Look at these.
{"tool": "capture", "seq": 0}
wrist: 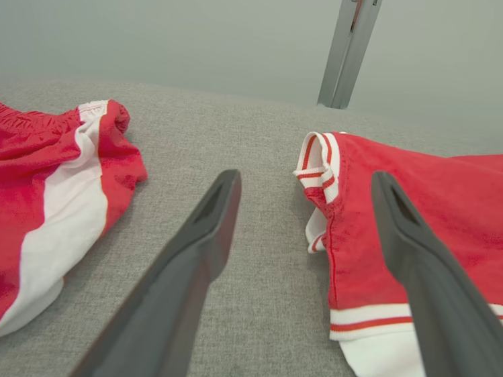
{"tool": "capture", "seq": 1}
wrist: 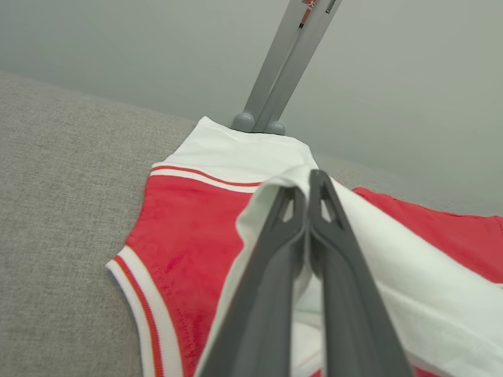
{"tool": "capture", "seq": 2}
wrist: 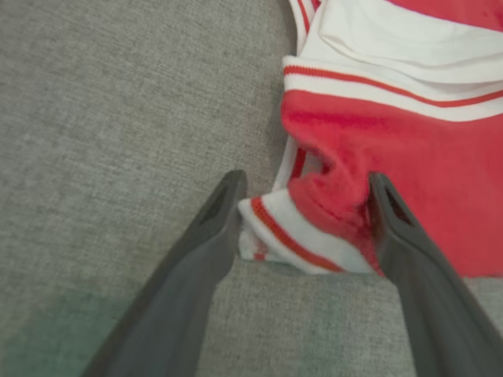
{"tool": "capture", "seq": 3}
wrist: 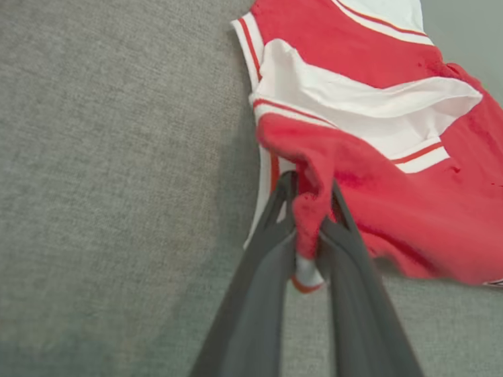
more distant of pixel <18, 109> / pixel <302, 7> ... pixel <302, 7>
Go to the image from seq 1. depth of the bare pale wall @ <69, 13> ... 0.49 m
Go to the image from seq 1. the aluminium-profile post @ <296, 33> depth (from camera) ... 0.53 m
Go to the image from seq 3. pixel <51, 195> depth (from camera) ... 0.12 m
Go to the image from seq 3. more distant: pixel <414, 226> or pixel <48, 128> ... pixel <414, 226>
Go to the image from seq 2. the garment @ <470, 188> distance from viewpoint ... 0.13 m
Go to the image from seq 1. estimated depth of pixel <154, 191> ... 0.22 m
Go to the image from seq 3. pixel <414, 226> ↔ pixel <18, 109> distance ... 0.17 m
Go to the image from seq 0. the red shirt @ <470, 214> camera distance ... 0.23 m
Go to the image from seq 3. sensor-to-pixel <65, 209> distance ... 0.12 m
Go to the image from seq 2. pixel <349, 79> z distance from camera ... 0.12 m
